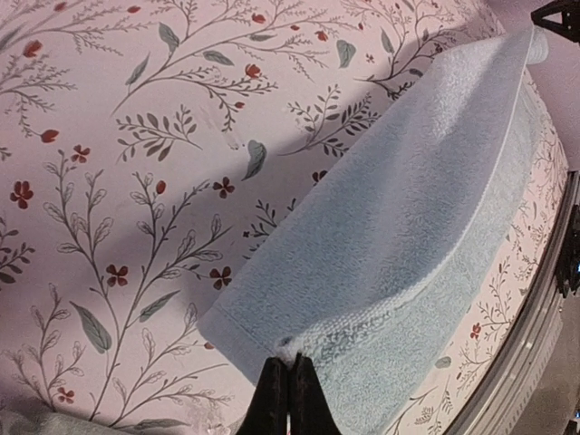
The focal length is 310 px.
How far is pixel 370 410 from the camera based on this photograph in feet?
0.656

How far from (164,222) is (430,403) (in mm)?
274

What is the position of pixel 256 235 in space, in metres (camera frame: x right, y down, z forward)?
(-0.019, 0.014, 0.190)

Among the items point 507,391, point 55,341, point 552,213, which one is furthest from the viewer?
point 552,213

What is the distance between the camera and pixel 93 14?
0.162 m

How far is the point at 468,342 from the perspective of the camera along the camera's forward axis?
25.6cm

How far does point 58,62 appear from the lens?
0.151 m

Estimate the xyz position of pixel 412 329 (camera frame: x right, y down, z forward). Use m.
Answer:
(0.099, 0.092, 0.219)

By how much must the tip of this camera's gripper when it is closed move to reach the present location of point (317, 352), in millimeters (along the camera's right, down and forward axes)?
(10, -5, 3)

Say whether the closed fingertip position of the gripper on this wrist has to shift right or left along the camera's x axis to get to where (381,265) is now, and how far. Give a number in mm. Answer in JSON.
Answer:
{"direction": "right", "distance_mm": 48}

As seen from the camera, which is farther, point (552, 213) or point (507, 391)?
point (552, 213)

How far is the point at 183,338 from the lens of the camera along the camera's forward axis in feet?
0.543

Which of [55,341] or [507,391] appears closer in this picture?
[55,341]

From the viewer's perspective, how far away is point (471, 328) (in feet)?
0.850

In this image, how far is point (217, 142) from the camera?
7.38 inches

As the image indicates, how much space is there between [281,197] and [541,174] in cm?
43.8

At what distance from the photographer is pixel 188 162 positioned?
0.589 ft

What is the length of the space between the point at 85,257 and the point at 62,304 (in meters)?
0.033

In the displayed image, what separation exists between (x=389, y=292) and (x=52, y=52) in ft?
0.849

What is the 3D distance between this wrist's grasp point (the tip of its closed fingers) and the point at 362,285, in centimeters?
6.5

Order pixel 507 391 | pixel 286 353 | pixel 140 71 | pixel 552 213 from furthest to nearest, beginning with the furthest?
1. pixel 552 213
2. pixel 507 391
3. pixel 140 71
4. pixel 286 353

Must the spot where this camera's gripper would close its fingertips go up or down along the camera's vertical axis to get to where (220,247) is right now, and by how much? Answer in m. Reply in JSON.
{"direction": "up", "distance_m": 0.031}

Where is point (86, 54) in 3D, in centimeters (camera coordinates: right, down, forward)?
(-13.5, -10.7, 15.9)

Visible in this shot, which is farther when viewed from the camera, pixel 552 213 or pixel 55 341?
pixel 552 213

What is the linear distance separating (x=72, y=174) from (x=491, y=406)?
1.550 ft

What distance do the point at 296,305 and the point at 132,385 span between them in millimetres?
114

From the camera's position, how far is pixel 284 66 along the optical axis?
213 millimetres
